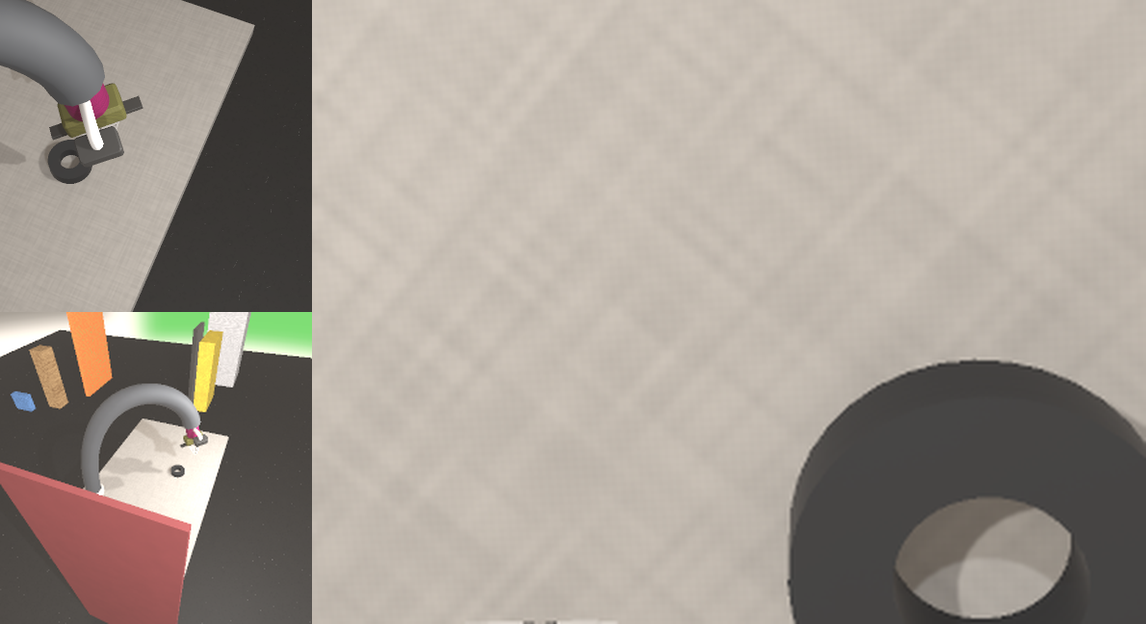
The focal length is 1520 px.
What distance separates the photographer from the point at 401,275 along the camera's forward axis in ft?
0.91

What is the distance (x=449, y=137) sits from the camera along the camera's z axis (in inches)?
10.58

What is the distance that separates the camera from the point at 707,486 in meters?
0.29

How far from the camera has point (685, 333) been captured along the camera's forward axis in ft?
0.91

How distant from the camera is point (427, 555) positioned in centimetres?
29.3
